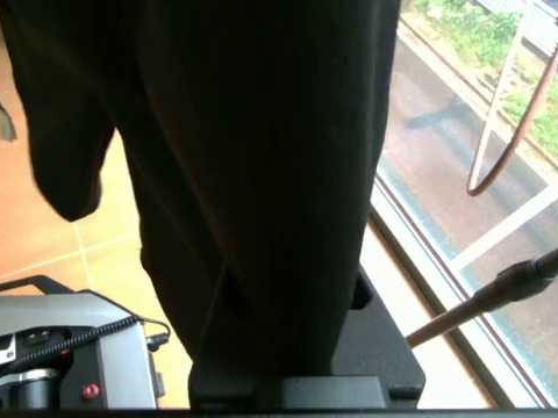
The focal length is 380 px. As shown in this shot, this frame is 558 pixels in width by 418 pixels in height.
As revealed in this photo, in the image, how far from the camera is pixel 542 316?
99.7 centimetres

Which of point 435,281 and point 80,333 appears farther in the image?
point 435,281

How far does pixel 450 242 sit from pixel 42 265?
1321 mm

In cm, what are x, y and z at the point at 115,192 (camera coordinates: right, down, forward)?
(-60.9, -6.3, 136.2)

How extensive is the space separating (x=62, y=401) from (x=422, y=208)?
1160mm

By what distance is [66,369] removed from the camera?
31.62 inches

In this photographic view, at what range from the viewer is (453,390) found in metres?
1.167

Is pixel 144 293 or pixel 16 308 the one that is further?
pixel 144 293

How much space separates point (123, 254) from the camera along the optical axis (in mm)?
1245

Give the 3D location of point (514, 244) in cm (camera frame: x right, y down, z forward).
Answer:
(61.5, 9.3, 102.3)

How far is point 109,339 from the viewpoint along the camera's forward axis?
84.3cm

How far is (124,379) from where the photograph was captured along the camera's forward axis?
798mm

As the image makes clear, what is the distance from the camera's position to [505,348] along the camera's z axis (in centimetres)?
113.1

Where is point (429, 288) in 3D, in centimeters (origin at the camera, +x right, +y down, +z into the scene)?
(50.5, 26.8, 130.2)

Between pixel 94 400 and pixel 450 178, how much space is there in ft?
3.620

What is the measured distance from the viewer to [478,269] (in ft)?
3.792

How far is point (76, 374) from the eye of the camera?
2.578 feet

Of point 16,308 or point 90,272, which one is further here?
point 90,272

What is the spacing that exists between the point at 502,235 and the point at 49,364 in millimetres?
1170

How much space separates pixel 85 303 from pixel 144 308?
274 millimetres

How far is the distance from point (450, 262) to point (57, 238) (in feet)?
4.308
